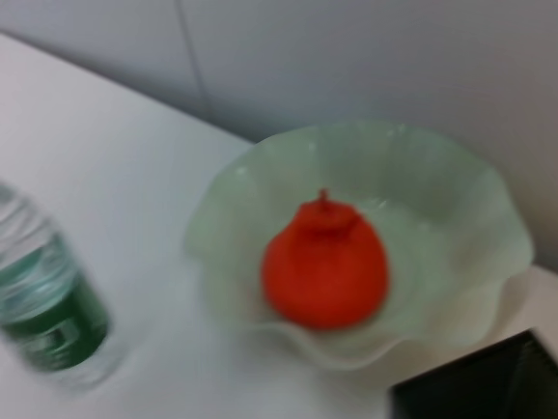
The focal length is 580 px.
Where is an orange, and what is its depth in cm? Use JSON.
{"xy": [323, 265], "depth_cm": 36.8}
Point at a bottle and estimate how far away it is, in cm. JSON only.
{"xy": [46, 297], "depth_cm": 31.7}
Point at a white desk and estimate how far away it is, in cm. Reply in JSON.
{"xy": [87, 134], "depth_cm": 56.6}
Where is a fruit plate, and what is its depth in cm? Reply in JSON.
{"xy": [454, 183], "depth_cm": 42.2}
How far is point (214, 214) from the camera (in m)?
0.411
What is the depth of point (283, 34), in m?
0.464
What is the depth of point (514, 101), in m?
0.383
